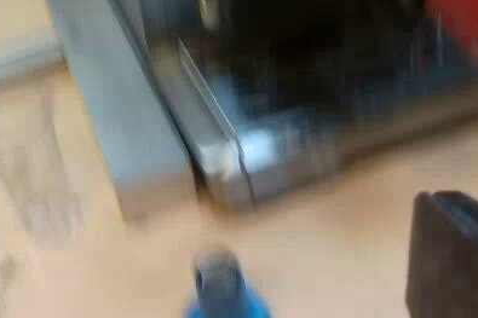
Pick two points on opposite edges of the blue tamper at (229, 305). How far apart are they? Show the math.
Real size ~ 4.3 cm
Endpoints: (189, 305), (265, 305)
Apparent size = 265 - 189 = 76 px
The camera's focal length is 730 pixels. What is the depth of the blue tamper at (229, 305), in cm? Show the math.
Depth = focal length * real size / apparent size = 730 * 4.3 / 76 = 41.3 cm
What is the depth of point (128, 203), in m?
0.467
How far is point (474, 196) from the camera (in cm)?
46.8
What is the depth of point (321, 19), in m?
0.535
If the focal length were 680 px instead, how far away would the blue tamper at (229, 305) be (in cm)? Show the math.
Depth = focal length * real size / apparent size = 680 * 4.3 / 76 = 38.5 cm
